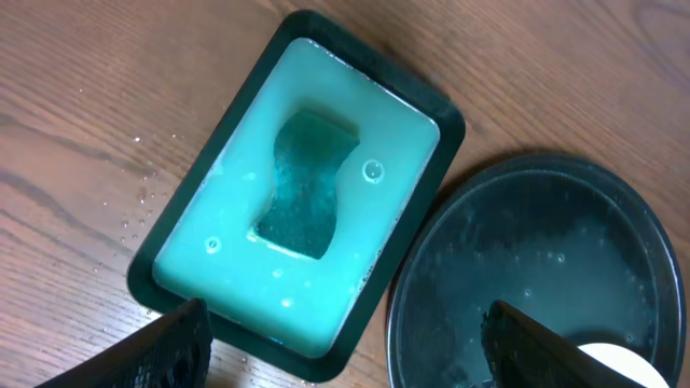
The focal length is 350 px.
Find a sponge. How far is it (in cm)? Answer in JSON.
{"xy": [307, 184], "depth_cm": 31.6}
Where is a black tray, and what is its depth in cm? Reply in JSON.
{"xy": [539, 259], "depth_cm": 37.9}
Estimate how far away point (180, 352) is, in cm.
8.0
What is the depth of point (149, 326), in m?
0.074
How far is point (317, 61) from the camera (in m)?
0.326
